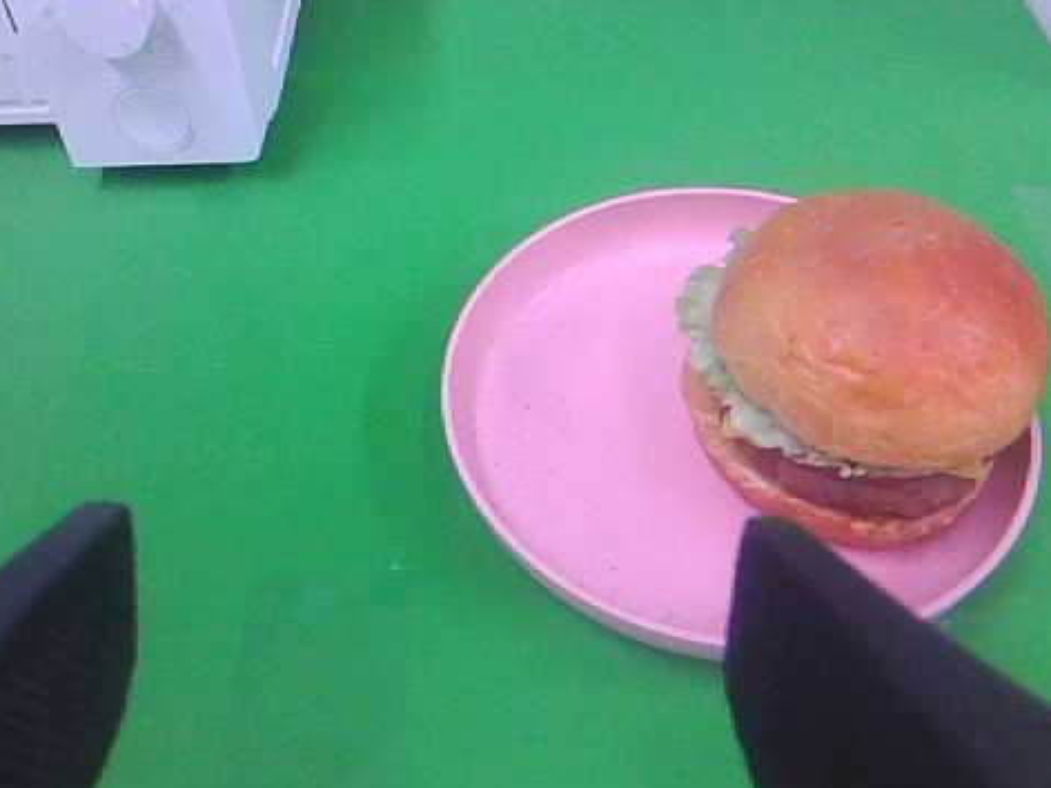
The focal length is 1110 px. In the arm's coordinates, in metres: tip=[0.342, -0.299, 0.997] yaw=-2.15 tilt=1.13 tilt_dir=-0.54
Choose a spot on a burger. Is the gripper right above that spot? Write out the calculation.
Burger: pixel (869, 361)
Going straight down, the gripper lands: below the picture
Offset right in the picture: about 0.121 m
Offset up in the picture: about 0.155 m
Picture right, in the arm's axes = (cos(yaw), sin(yaw)) = (cos(-2.15), sin(-2.15)) = (-0.547, -0.837)
Picture up, in the arm's axes = (-sin(yaw), cos(yaw)) = (0.837, -0.547)
Move = offset right * picture right + offset up * picture up = 0.121 * (-0.547, -0.837) + 0.155 * (0.837, -0.547) = (0.064, -0.186) m
Goal = tip + move = (0.342, -0.299) + (0.064, -0.186) = (0.406, -0.485) m
Distance to move = sqrt(0.064^2 + (-0.186)^2) = 0.197 m
Lined up (within 0.02 m)? 0.197 >= 0.02, so no
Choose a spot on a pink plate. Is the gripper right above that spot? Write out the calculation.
Pink plate: pixel (588, 406)
Going straight down, the gripper lands: below the picture
Offset right in the picture: about 0.047 m
Offset up in the picture: about 0.208 m
Picture right, in the arm's axes = (cos(yaw), sin(yaw)) = (cos(-2.15), sin(-2.15)) = (-0.547, -0.837)
Picture up, in the arm's axes = (-sin(yaw), cos(yaw)) = (0.837, -0.547)
Move = offset right * picture right + offset up * picture up = 0.047 * (-0.547, -0.837) + 0.208 * (0.837, -0.547) = (0.148, -0.153) m
Goal = tip + move = (0.342, -0.299) + (0.148, -0.153) = (0.490, -0.452) m
Distance to move = sqrt(0.148^2 + (-0.153)^2) = 0.213 m
Lined up (within 0.02 m)? 0.213 >= 0.02, so no
